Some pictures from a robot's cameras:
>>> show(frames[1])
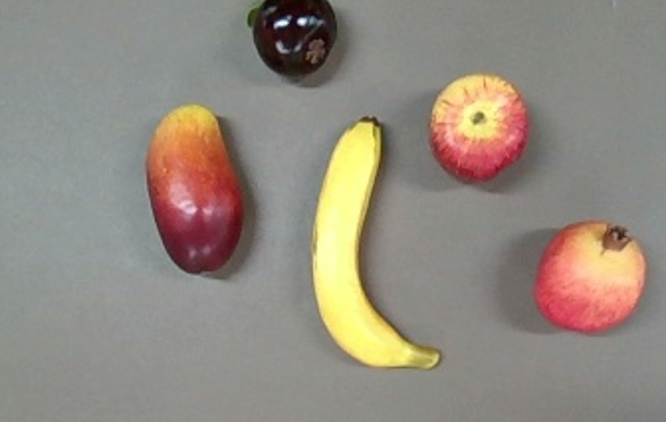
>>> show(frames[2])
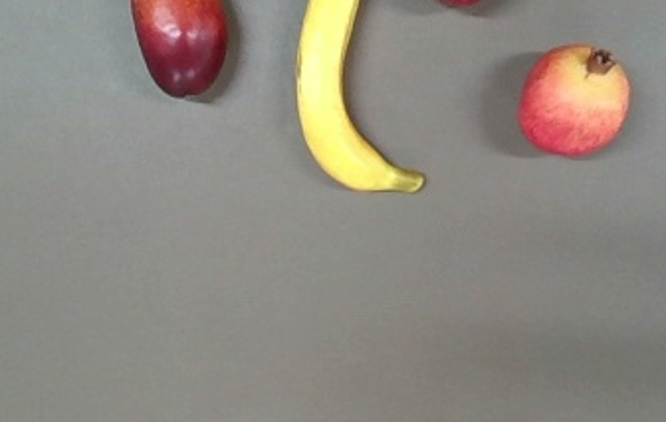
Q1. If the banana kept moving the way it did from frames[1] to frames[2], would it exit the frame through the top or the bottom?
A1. the top

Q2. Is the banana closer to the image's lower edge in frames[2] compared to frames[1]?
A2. no

